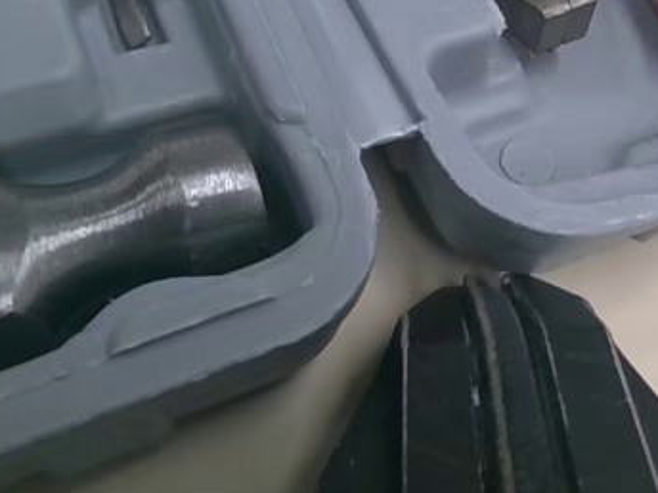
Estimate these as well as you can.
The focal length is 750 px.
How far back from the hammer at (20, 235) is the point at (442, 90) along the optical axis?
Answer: 2.2 cm
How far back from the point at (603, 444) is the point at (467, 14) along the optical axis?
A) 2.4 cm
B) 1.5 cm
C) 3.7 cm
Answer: C) 3.7 cm
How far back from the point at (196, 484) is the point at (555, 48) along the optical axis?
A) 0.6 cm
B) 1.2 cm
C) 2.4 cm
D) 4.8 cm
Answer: C) 2.4 cm
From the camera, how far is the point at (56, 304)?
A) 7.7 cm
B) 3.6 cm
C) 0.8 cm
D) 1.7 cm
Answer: A) 7.7 cm
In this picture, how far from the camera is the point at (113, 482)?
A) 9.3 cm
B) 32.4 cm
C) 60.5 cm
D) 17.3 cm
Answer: A) 9.3 cm
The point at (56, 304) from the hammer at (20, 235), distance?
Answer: 0.7 cm
